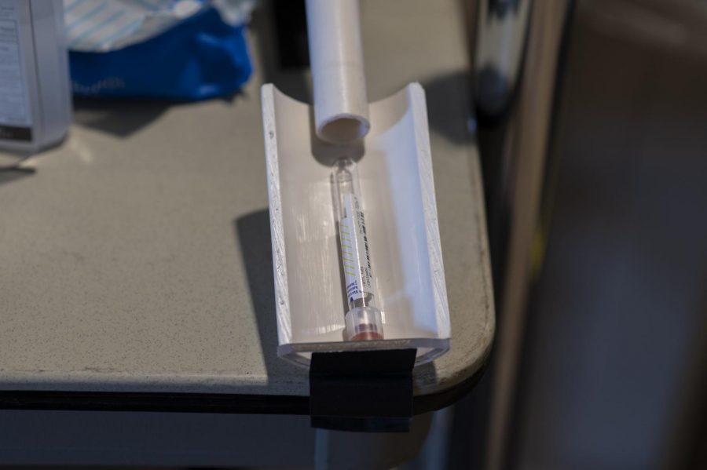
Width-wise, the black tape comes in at 48 millimetres.
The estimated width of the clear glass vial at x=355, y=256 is 14 millimetres.
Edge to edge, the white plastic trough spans 82 millimetres.
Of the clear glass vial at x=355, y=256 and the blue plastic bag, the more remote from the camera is the blue plastic bag.
